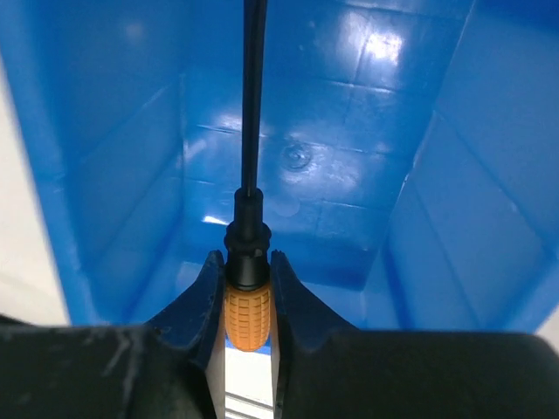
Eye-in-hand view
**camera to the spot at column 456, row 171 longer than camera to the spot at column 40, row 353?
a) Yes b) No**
a)

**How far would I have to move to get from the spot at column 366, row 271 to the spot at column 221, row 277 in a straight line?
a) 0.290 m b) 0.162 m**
b)

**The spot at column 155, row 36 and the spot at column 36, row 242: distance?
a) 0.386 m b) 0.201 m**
b)

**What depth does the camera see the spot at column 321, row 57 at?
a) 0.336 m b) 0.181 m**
b)

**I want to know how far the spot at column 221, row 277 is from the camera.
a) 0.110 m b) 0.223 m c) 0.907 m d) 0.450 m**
a)

